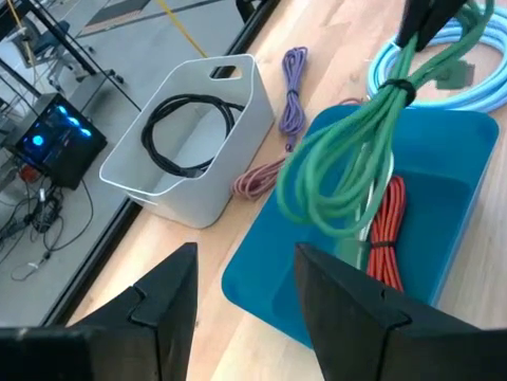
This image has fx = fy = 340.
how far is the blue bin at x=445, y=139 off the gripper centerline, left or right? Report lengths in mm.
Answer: right by 160 mm
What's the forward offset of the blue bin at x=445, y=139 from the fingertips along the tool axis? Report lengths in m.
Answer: about 0.151 m
